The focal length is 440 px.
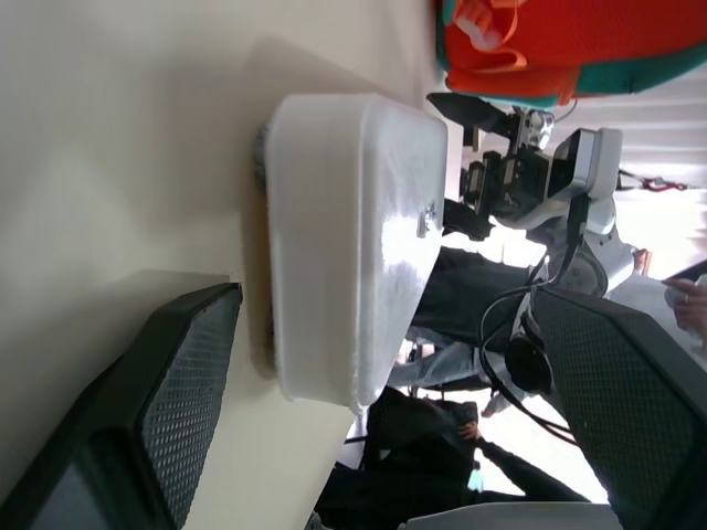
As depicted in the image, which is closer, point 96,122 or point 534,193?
point 96,122

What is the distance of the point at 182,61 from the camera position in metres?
0.084

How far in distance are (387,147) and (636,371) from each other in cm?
6.3

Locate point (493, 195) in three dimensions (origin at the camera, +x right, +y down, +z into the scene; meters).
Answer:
(0.106, -0.054, 0.330)

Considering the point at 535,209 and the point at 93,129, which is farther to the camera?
the point at 535,209

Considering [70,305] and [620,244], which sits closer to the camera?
[70,305]

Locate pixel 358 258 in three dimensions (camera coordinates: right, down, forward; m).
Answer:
(0.001, -0.002, 0.096)

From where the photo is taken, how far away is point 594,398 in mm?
76

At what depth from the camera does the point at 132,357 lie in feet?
0.210

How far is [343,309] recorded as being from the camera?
10.1 centimetres

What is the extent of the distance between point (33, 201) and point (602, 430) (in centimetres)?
9.7

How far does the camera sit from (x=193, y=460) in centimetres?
7.3

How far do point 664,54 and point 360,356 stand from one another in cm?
43.0

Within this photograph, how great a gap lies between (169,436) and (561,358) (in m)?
0.075

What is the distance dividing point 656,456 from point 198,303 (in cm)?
7.5

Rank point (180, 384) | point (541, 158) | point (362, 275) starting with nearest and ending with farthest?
point (180, 384) < point (362, 275) < point (541, 158)

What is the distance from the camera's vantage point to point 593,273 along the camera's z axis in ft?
1.130

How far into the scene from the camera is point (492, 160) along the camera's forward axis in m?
0.339

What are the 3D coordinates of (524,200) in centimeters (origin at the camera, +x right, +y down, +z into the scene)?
(12.4, -4.9, 31.5)

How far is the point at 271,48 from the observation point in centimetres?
11.1

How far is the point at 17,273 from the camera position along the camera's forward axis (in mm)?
62

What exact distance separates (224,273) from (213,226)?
0.50 inches

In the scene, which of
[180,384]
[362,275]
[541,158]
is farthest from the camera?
[541,158]
